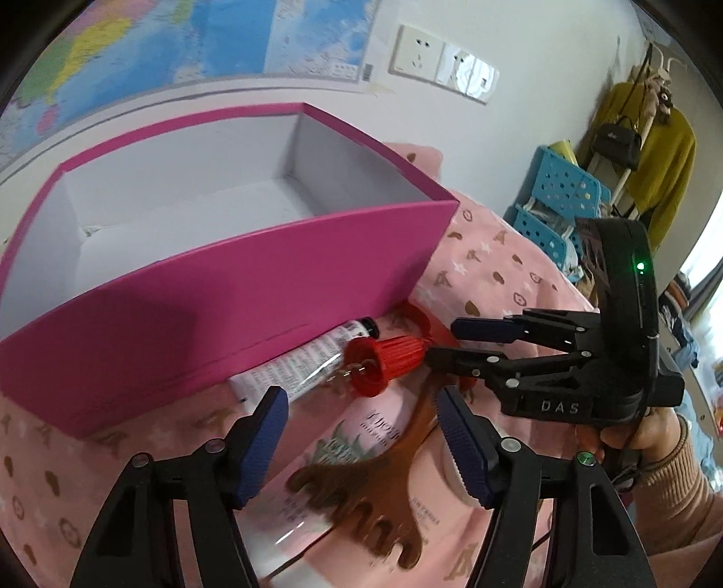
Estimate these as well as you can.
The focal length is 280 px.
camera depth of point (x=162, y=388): 131 mm
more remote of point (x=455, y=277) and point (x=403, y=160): point (x=455, y=277)
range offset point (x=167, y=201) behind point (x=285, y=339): 69 mm
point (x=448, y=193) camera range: 161 mm
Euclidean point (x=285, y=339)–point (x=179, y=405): 88 mm
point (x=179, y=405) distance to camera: 150 mm
